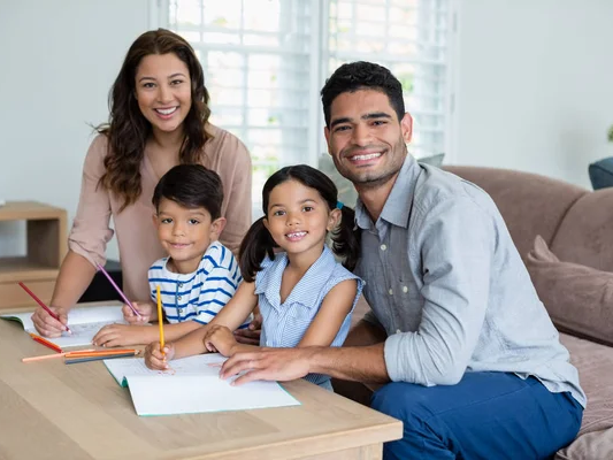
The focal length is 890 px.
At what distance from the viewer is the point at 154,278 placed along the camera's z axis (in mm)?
2068

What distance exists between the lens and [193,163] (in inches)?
89.1

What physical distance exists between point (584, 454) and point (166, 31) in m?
1.41

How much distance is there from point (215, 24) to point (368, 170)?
2.52 metres

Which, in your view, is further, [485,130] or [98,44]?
[485,130]

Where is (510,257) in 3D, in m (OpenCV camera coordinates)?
(0.39, 0.05, 1.71)

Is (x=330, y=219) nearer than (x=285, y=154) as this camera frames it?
Yes

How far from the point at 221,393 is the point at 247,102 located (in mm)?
2905

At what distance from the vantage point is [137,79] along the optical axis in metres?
2.24

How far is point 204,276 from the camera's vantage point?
6.49 ft

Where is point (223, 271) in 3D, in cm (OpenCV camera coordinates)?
(-19, 9, 198)

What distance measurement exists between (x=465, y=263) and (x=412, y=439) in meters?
0.32

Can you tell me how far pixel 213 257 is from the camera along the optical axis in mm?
1998

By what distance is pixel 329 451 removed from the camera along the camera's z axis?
1264mm

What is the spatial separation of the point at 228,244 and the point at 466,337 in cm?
89

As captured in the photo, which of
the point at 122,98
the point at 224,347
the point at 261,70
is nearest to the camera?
the point at 224,347

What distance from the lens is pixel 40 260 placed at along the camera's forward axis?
11.8 feet

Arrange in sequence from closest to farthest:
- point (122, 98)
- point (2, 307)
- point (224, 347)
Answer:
point (224, 347) → point (122, 98) → point (2, 307)

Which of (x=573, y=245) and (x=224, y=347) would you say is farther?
(x=573, y=245)

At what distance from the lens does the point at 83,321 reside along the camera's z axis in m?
2.03

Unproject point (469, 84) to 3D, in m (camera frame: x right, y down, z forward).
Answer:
(0.91, -0.81, 4.95)

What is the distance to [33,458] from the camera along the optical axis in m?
1.15

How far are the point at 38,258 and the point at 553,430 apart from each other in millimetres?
2480
